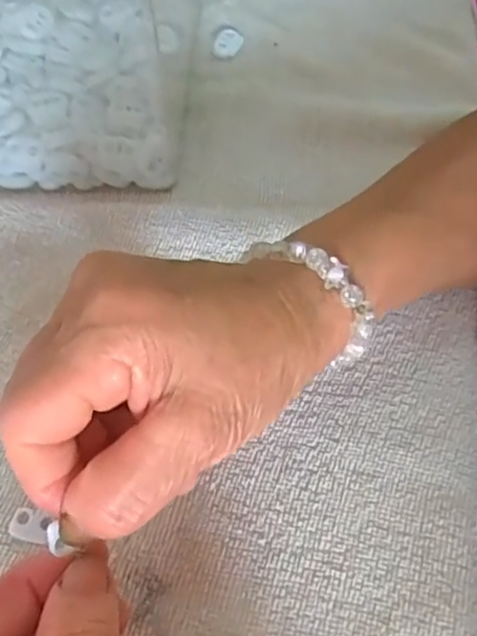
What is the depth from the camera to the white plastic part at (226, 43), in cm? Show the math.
Opposite edges: (228, 27), (228, 58)
Real size across the line of sight ≈ 2.0 cm
Size in the image = 58 - 27 = 31 px
Focal length ≈ 600 px
Distance = focal length × real size / size in the image = 600 × 2.0 / 31 = 38.7 cm
